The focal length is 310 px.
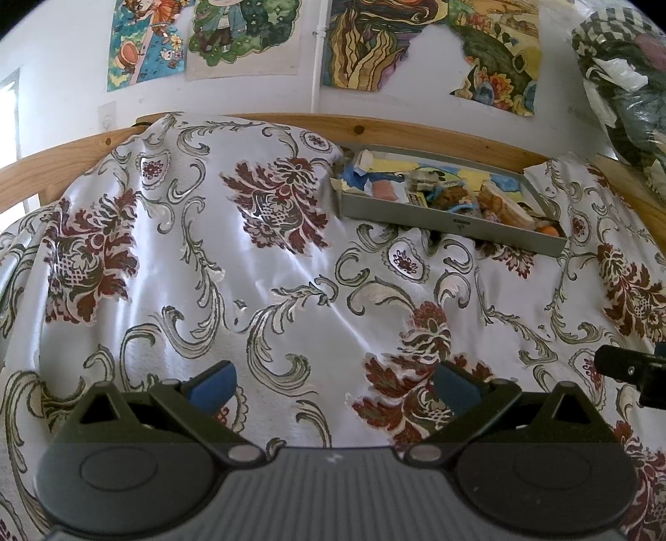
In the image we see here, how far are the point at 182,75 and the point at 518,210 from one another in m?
0.74

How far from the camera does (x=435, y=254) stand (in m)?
0.38

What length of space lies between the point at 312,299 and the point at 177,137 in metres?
0.31

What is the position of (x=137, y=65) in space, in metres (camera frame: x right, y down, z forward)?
(-0.482, -0.544, 0.480)

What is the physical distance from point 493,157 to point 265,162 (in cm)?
48.9

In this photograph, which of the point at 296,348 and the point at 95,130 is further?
the point at 95,130

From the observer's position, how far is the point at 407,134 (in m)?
0.56

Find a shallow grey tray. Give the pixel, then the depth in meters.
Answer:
(450, 223), 0.392 meters

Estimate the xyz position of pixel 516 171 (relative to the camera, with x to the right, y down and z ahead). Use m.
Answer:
(0.414, -0.270, 0.582)

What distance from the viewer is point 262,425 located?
0.658ft

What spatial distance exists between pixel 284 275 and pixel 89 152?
0.41 m

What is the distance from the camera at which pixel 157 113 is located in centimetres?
50.3

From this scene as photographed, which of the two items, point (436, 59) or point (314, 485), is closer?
point (314, 485)

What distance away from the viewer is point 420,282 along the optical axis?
0.34m

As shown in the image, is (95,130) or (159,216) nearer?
(159,216)

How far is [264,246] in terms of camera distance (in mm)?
328

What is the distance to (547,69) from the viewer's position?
493mm

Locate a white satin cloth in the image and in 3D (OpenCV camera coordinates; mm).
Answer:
[267, 266], at (-71, -23, 311)

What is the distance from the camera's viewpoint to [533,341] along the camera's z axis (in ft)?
1.05
